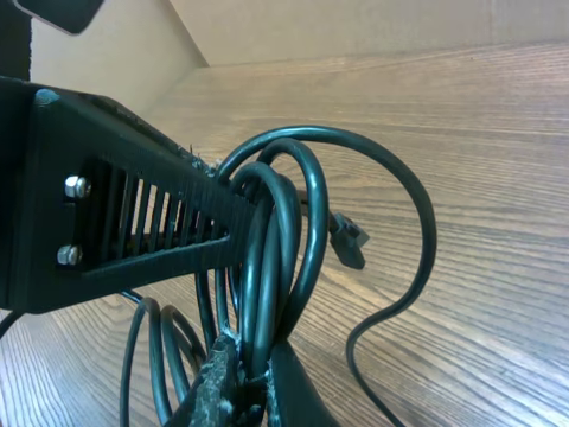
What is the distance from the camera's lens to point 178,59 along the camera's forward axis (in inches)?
38.63

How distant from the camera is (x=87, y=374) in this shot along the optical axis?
1.464 feet

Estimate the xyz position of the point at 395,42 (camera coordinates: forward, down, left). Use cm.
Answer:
(59.7, -26.4, -17.0)

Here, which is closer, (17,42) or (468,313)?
(17,42)

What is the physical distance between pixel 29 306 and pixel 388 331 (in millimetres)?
280

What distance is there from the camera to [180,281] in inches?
18.88

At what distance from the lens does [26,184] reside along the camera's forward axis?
99 millimetres

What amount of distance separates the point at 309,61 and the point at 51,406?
67.3 centimetres

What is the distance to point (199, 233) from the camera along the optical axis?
0.410 ft

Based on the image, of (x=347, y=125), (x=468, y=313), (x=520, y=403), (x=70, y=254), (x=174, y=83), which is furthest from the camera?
(x=174, y=83)

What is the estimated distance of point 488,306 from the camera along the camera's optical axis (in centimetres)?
30.3

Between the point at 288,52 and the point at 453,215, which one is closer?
the point at 453,215

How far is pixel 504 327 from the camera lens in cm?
28.9

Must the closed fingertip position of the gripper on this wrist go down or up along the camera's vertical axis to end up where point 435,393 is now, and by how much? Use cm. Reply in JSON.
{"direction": "down", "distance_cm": 9.4}

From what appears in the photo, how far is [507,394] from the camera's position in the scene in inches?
10.31

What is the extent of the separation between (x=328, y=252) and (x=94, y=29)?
77.2cm

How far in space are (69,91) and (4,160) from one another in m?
0.03

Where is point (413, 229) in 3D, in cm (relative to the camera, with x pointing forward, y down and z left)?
(38.0, 1.5, -12.4)

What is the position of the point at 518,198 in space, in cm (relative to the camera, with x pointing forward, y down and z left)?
(35.3, -1.3, -20.9)

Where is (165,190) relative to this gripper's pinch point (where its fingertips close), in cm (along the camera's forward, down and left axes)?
(2.1, -4.1, 3.1)

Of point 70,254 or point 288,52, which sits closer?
point 70,254

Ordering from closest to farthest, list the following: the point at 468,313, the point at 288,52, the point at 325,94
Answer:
1. the point at 468,313
2. the point at 325,94
3. the point at 288,52

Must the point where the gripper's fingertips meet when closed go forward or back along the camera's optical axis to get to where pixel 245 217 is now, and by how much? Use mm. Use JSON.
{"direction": "forward", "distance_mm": 32}

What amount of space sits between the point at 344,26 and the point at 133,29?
534 millimetres

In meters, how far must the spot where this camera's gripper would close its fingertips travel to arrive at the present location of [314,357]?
0.26

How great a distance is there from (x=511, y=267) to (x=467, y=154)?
0.14 meters

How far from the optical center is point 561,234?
316mm
